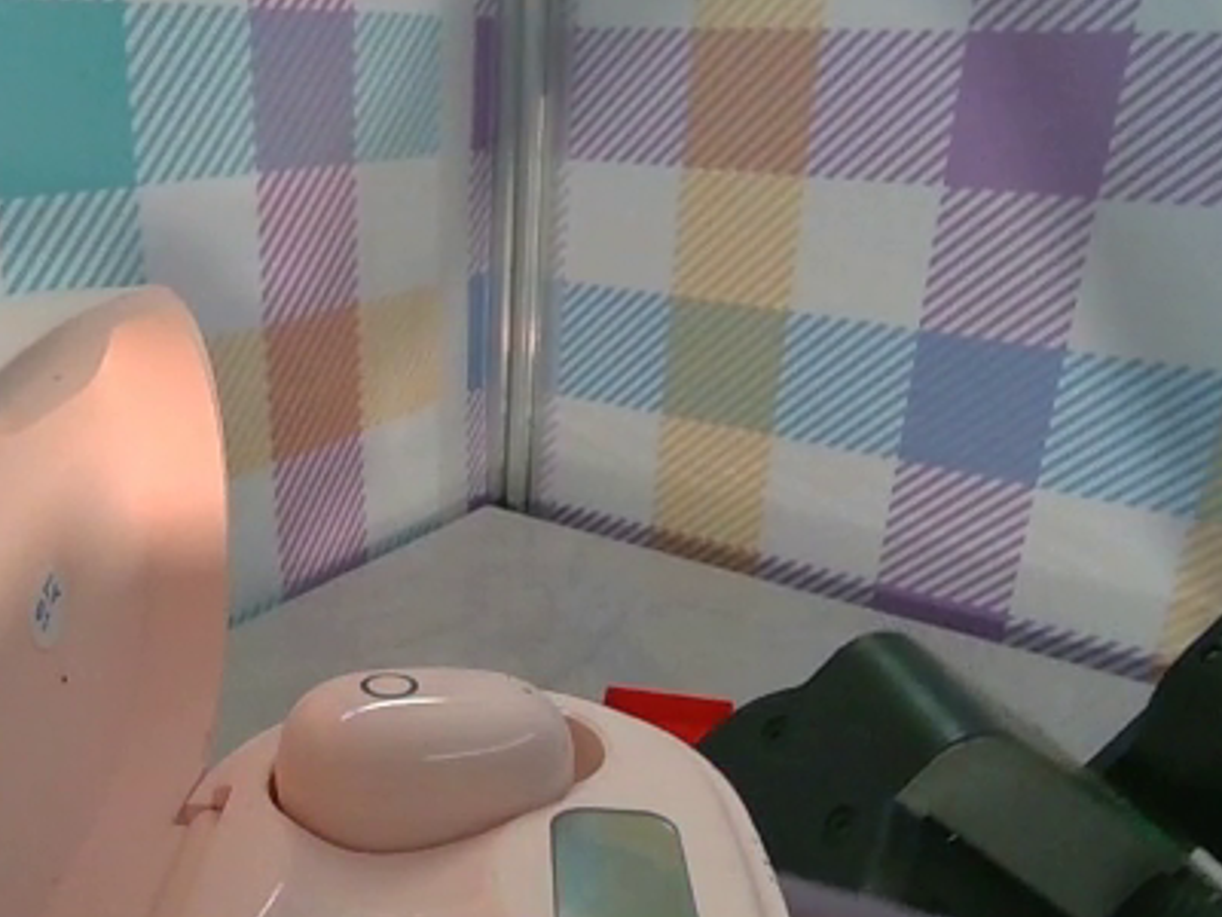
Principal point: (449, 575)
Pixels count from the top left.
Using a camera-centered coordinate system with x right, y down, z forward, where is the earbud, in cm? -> (-0.2, 1.2, 7.9)
